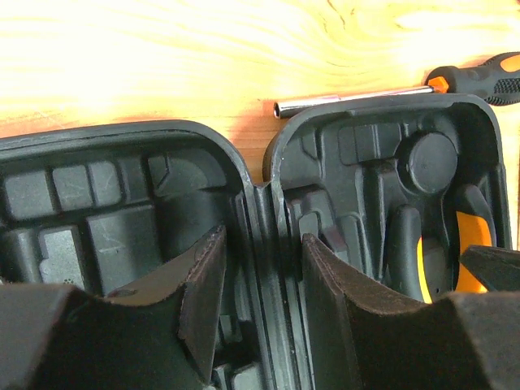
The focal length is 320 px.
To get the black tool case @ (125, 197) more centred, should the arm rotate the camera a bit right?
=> no
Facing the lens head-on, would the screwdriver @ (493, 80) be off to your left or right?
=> left
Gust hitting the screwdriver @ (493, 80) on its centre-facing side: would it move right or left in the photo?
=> right
